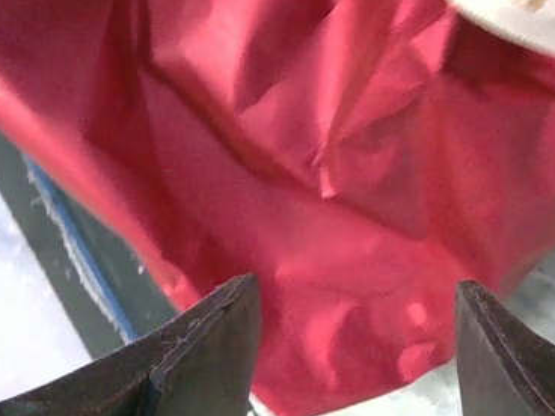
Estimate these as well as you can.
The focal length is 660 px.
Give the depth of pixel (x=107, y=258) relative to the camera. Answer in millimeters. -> 386 mm
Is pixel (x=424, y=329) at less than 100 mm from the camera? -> nope
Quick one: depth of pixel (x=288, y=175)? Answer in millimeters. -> 175 mm
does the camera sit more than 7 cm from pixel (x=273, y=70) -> yep
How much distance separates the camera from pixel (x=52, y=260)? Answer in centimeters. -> 43.3 cm
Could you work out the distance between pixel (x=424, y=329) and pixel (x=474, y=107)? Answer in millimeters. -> 74 mm
